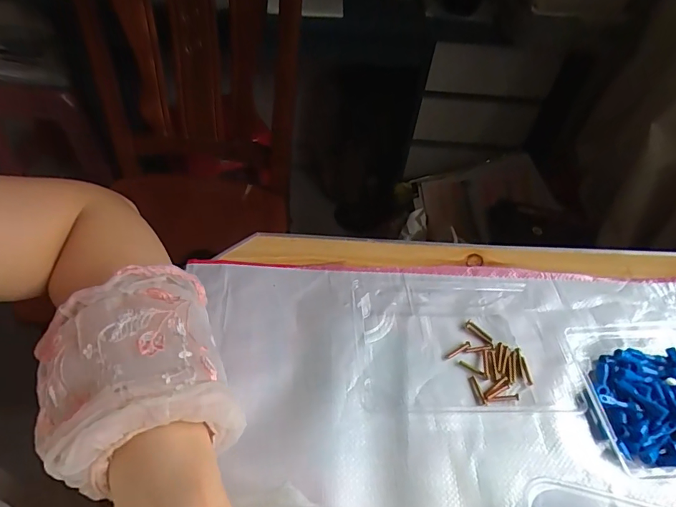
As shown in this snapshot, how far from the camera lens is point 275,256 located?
44.1 cm

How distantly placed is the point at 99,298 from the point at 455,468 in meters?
0.270

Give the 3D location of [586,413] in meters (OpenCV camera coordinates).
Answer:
(0.201, 0.130, 0.366)

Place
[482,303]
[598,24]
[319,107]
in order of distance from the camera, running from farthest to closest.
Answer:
[319,107] > [598,24] > [482,303]

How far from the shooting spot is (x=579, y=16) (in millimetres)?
957

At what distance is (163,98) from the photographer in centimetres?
100.8

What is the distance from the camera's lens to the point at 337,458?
0.321 metres

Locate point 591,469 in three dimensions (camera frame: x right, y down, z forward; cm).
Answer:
(19.0, 16.2, 33.9)

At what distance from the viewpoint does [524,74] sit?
3.566 feet

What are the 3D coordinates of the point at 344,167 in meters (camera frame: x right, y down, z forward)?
(0.021, -0.288, 1.476)

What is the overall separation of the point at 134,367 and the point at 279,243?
247 mm

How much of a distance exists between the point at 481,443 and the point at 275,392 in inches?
6.45

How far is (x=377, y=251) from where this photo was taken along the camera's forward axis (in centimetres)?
45.7

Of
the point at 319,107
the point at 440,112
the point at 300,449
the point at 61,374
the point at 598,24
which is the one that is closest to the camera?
the point at 61,374

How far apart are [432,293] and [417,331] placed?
4.4cm

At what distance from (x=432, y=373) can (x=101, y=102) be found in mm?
1113

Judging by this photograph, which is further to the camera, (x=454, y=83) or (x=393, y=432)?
(x=454, y=83)

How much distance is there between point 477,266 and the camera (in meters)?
0.455

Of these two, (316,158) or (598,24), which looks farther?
(316,158)

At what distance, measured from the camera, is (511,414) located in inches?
14.12

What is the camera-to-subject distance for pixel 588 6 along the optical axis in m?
0.940

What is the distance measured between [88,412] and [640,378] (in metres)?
0.411

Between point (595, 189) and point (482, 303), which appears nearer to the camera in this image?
point (482, 303)
